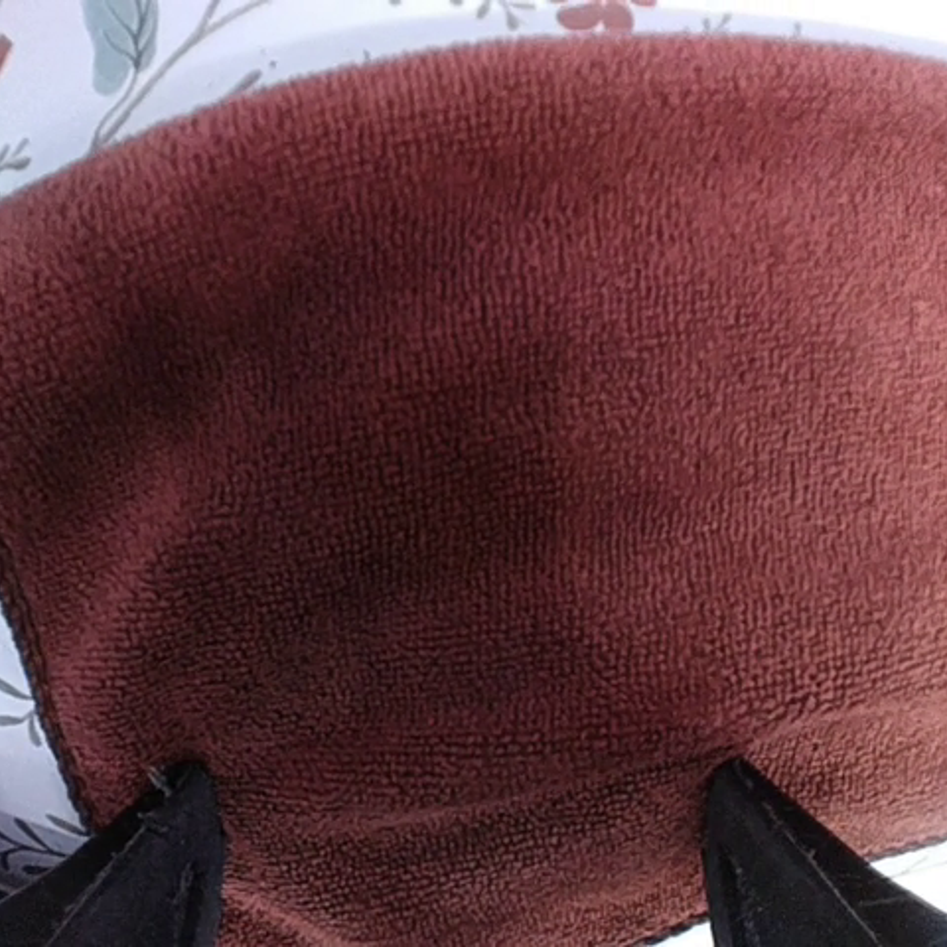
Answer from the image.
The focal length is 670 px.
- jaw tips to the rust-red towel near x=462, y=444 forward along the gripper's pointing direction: 1.1 cm
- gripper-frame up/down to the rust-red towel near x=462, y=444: up by 5.4 cm
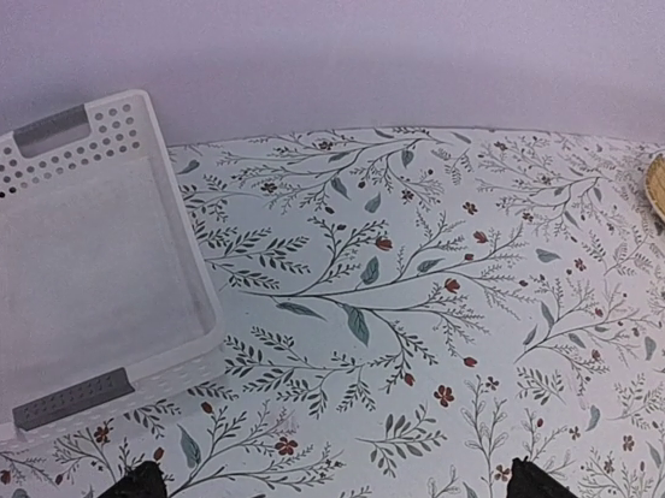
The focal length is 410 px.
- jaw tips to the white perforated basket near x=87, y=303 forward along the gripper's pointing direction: 20.5 cm
